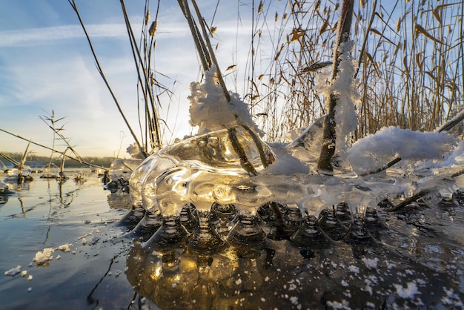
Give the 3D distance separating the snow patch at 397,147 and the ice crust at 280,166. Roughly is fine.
Just about 89 mm.
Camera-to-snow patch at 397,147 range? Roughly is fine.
I'd say 211 mm.
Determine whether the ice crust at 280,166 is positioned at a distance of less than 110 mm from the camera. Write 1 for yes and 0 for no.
0
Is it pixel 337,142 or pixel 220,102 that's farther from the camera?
Pixel 337,142 is further.
